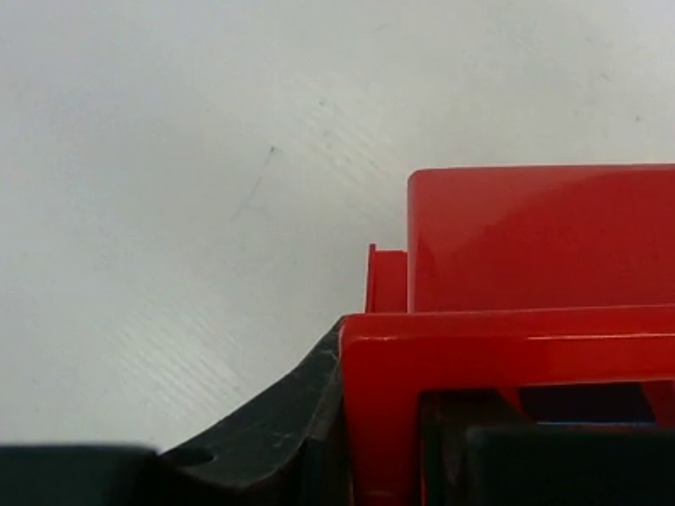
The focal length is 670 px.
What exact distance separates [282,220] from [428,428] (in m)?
0.243

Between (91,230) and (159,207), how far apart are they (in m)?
0.035

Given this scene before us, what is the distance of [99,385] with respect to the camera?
1.085ft

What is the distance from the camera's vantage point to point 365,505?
4.14 inches

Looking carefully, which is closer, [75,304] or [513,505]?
[513,505]

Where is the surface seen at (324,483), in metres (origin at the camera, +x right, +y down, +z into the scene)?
(-0.001, 0.029, 0.084)

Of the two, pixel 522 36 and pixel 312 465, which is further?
pixel 522 36

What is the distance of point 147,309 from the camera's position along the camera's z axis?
0.329m

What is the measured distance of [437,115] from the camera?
1.035 feet

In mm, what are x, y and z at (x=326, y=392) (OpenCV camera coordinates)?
(-1, 21, 100)

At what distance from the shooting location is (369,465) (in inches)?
3.99

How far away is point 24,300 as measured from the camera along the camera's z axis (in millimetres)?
339

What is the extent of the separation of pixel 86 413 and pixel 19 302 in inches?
2.46

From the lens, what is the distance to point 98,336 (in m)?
0.332

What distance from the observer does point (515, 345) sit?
0.295ft

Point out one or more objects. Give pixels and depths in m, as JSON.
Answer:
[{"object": "red wall", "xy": [382, 408], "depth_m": 0.096}]

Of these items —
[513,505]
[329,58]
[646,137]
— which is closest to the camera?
[513,505]

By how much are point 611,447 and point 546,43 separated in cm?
31.0
